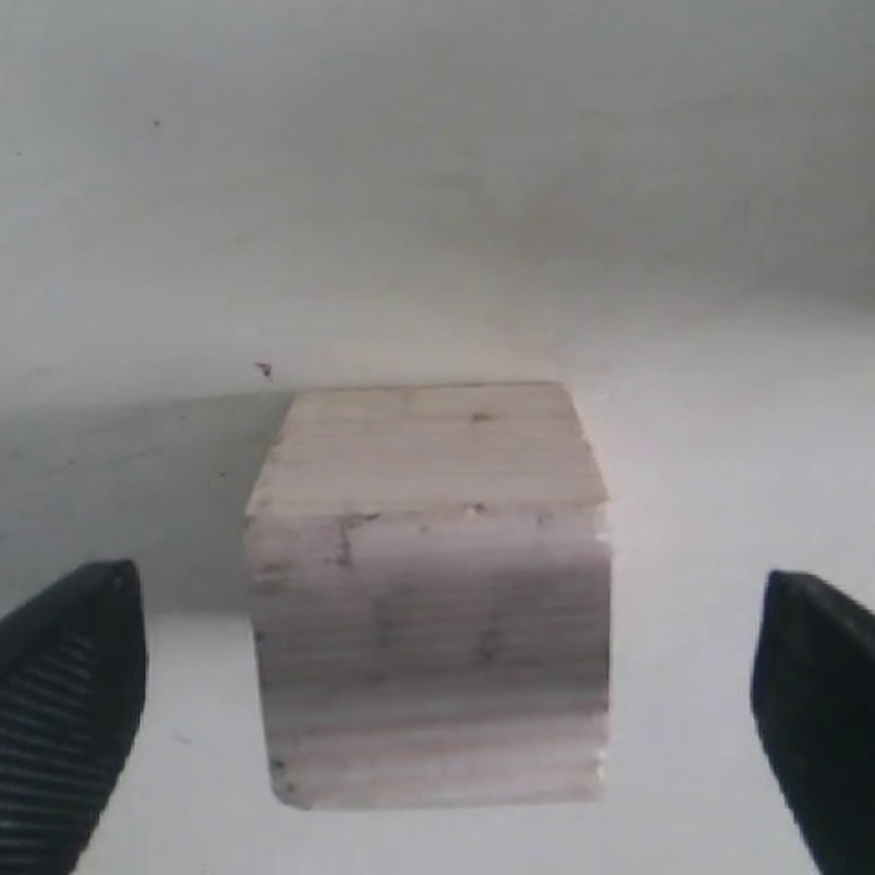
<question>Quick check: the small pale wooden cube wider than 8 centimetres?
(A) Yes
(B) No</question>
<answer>B</answer>
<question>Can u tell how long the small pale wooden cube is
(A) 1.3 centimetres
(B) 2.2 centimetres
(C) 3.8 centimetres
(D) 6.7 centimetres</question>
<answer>D</answer>
